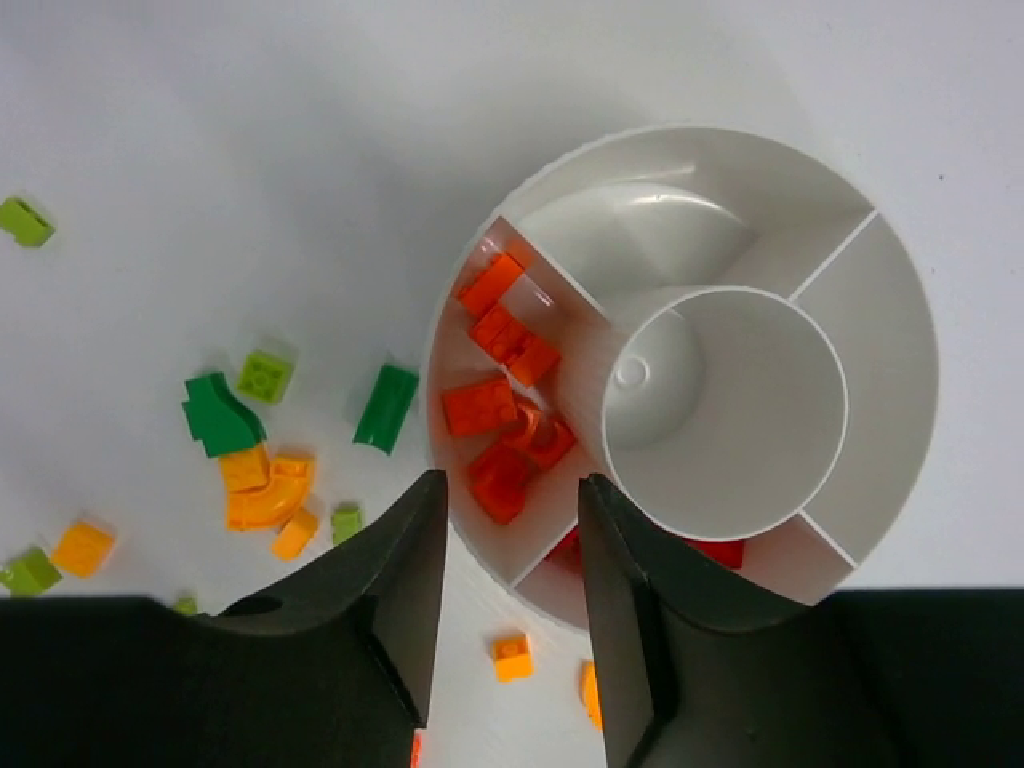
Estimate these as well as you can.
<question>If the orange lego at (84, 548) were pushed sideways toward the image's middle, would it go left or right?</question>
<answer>right</answer>
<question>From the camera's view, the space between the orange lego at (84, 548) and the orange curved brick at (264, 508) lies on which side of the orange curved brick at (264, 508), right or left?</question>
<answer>left</answer>
